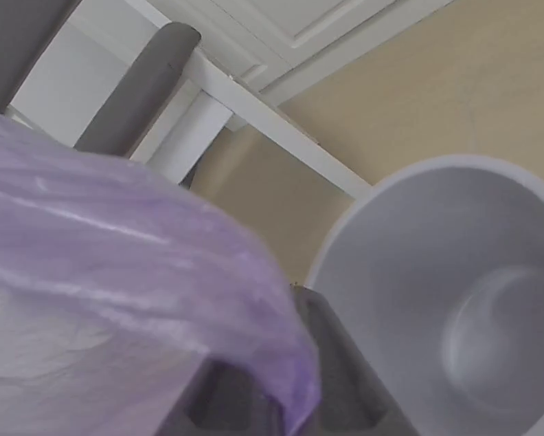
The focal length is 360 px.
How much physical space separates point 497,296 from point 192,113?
0.41m

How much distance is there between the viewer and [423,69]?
64.3 cm

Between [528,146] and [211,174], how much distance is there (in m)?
0.97

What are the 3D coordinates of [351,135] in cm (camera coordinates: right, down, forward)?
(17.3, -17.3, 74.7)

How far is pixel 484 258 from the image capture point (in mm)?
367

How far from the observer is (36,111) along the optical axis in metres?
0.98

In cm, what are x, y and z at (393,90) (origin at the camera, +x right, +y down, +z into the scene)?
(26.1, -25.8, 69.4)

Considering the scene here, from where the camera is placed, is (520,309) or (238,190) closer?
(520,309)

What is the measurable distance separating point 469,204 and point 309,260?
0.42 metres

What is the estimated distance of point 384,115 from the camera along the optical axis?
0.69 meters

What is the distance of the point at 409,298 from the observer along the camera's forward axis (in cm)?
38.8

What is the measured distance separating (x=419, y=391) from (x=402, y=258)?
0.483ft

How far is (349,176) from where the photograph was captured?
0.43 m

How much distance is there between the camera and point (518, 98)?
458mm

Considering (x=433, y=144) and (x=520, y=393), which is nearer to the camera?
(x=520, y=393)

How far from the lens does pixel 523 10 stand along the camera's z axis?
1.584 ft

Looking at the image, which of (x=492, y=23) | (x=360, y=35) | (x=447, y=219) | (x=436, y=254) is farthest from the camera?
(x=360, y=35)

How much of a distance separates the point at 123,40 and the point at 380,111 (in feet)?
2.45

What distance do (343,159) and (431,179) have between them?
1.545 feet

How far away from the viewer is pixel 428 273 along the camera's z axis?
381 mm

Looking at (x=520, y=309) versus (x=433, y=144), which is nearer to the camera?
(x=520, y=309)

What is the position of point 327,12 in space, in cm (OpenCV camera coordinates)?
(13.1, -46.2, 71.9)

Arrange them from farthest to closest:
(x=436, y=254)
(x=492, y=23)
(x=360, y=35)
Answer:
(x=360, y=35) > (x=492, y=23) > (x=436, y=254)
